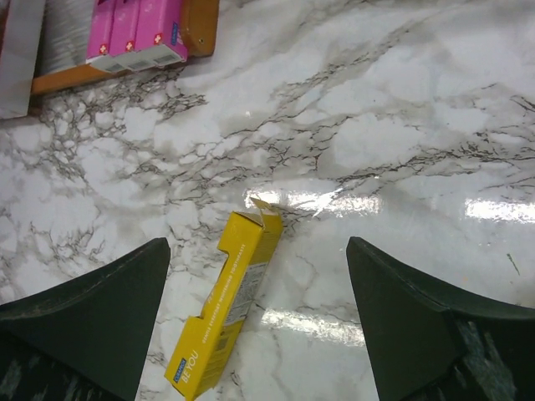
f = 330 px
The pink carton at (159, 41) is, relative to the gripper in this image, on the left.
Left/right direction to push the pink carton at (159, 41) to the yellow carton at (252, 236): right.
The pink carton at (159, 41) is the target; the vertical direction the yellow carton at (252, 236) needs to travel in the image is up.
